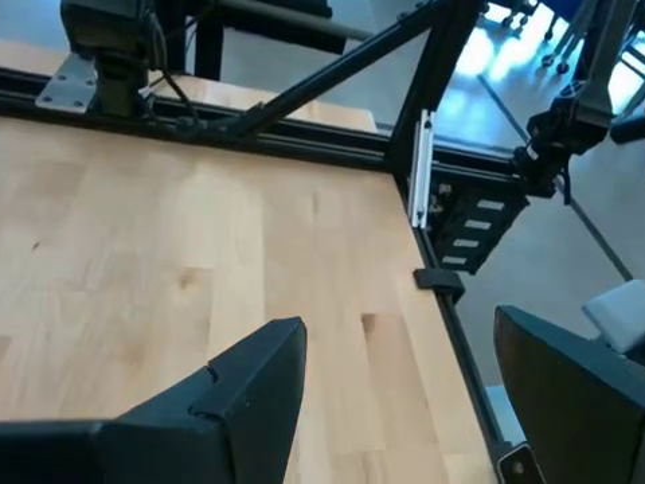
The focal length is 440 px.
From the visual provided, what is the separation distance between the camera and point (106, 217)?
0.446 m

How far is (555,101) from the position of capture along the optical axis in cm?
61.4

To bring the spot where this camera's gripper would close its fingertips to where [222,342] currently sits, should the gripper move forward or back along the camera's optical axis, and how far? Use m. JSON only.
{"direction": "forward", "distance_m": 0.266}

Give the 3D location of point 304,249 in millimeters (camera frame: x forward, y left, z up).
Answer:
(476, 19, -8)

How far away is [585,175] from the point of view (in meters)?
2.764

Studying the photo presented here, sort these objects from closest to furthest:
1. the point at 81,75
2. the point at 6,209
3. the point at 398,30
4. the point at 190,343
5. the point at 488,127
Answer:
the point at 190,343 < the point at 6,209 < the point at 398,30 < the point at 81,75 < the point at 488,127

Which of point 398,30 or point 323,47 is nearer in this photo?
point 398,30

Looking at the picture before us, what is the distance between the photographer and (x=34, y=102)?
0.521 metres

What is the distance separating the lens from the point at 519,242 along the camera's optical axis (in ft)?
6.636

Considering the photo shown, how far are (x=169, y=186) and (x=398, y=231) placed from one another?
271 millimetres

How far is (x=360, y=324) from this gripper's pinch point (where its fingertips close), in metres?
0.318

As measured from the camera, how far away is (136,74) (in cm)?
51.7

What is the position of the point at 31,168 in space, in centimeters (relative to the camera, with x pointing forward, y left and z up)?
(47.0, 29.8, 7.5)

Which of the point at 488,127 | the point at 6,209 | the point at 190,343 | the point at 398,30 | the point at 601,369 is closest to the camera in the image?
the point at 601,369

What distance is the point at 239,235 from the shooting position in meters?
0.470

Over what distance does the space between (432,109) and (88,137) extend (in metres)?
0.418

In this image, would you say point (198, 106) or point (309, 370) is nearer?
point (309, 370)

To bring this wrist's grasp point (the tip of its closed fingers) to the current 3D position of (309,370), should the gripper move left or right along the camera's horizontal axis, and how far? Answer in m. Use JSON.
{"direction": "left", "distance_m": 0.029}

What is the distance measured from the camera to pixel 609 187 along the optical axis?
2.717m

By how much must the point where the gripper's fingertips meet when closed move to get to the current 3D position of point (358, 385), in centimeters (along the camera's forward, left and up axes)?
(26.3, -1.2, -10.3)

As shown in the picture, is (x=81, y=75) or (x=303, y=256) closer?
(x=303, y=256)

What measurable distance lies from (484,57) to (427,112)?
3.999m

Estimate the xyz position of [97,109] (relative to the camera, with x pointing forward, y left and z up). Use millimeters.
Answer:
(535, 264, 156)

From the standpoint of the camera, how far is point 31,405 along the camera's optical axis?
1.010 feet

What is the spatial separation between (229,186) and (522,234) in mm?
1908

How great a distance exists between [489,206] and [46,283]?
0.585m

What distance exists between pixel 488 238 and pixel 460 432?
43.2 cm
